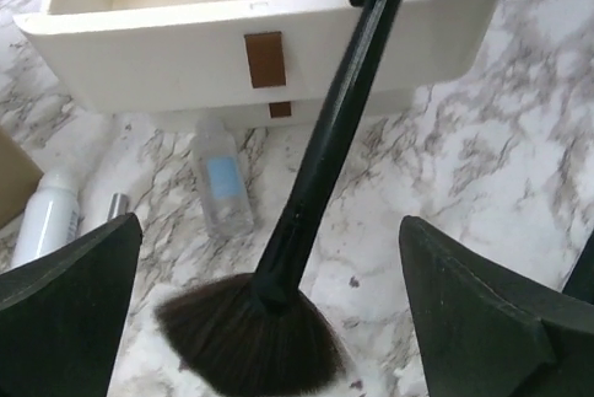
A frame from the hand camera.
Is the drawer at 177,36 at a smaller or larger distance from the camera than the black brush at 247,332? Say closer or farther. farther
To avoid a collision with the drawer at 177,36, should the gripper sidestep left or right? right
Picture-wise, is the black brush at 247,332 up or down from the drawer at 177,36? down
